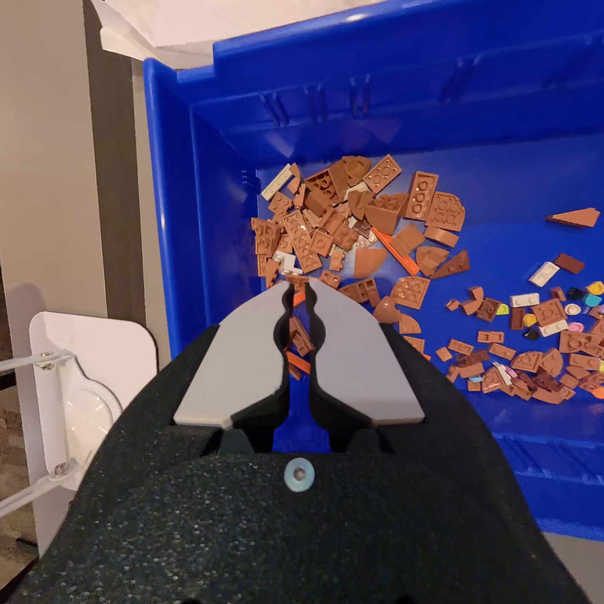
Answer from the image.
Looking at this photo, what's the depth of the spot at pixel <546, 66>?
4.5 in
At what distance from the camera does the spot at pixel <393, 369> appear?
3.0 in
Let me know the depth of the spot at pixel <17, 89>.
9.8 in
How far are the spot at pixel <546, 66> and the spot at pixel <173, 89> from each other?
6.9 in
